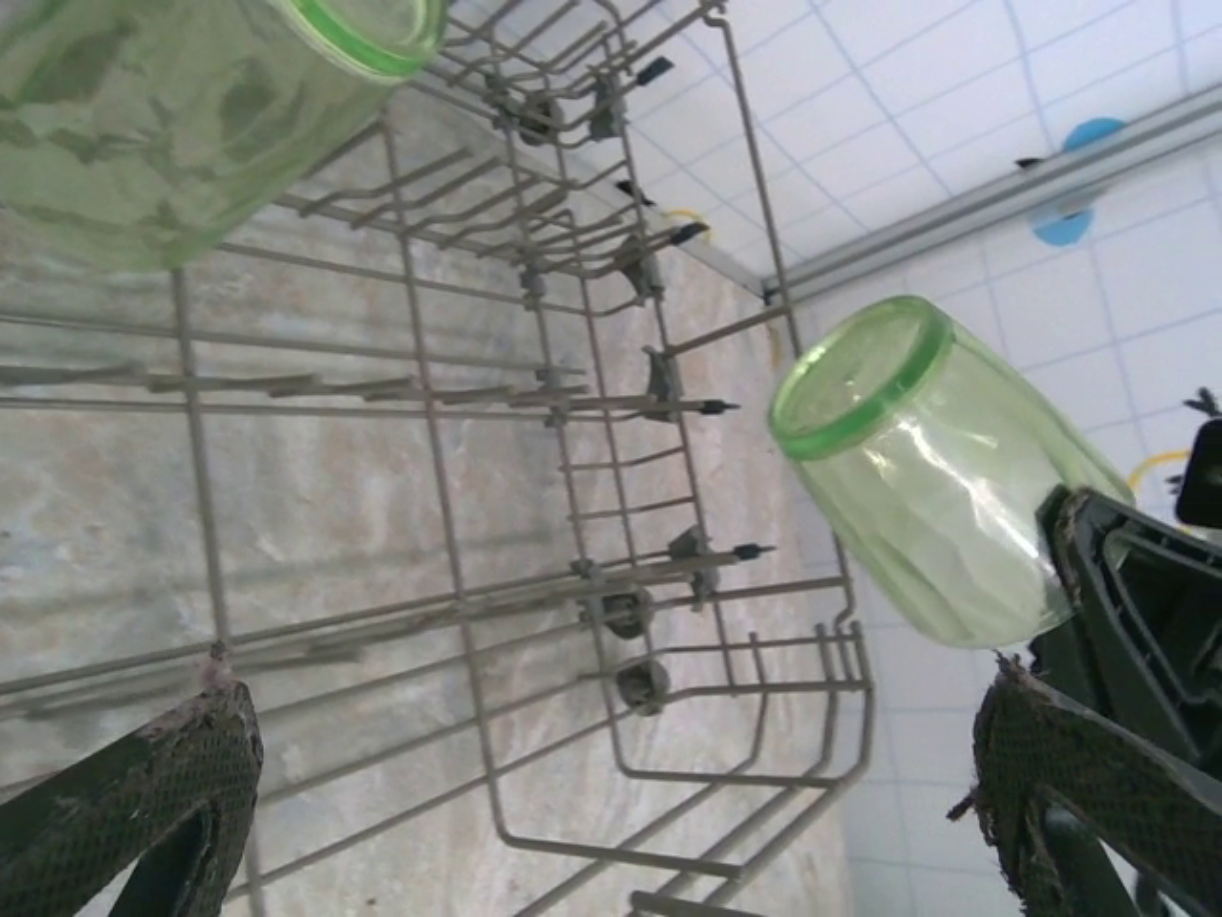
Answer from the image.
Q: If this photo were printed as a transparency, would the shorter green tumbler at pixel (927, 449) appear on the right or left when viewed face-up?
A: right
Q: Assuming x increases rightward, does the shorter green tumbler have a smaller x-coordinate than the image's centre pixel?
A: no
